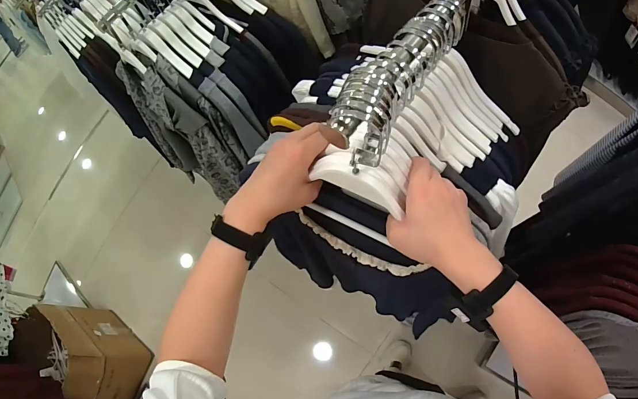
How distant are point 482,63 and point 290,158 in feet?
1.151

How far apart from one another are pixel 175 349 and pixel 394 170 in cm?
32.2

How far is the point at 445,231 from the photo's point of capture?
0.369 m

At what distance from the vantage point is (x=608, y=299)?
39.1 cm

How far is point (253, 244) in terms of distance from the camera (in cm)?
41.2

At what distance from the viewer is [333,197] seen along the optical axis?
0.478 m

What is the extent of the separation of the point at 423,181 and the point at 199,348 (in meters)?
0.312

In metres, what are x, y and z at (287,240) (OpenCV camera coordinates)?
(-0.058, 0.075, 0.652)

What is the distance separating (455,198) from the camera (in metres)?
0.395

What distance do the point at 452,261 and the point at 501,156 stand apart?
0.797 ft

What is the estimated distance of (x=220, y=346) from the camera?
36.8 cm

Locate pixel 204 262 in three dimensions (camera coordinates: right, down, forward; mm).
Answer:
(-131, 68, 385)

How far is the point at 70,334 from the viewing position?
1113 mm

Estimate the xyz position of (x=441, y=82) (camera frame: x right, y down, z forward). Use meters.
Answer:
(0.169, -0.170, 0.462)

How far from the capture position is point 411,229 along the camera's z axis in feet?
1.282

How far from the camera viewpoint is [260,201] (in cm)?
41.2
